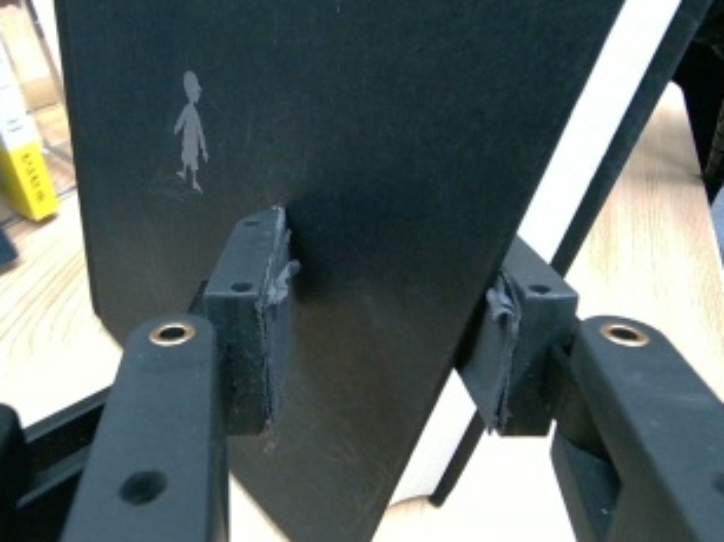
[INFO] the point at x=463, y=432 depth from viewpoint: 159 millimetres
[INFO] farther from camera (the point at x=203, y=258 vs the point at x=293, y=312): The point at x=203, y=258
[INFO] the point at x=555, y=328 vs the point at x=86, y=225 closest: The point at x=555, y=328
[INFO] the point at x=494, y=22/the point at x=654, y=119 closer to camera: The point at x=494, y=22
